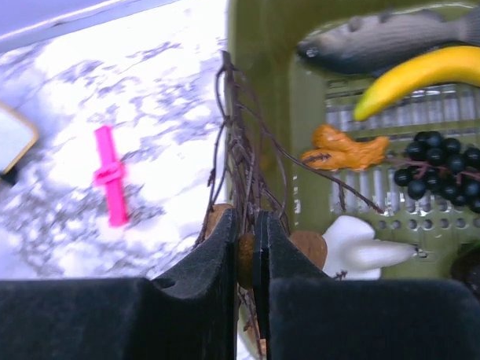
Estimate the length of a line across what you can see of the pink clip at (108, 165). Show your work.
Real span ≈ 15.7 cm
Endpoints: (106, 125), (112, 226)
Span in pixels = √((112 - 106)² + (226 - 125)²) = 101 px
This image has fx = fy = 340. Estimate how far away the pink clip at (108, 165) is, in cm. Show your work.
Depth = focal length × real span / span in pixels = 340 × 15.7 / 101 = 52.9 cm
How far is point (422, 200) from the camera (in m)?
0.367
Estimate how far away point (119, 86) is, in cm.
54.0
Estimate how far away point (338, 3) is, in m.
0.382
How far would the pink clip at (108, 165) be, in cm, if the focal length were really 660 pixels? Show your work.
Depth = focal length × real span / span in pixels = 660 × 15.7 / 101 = 102.6 cm
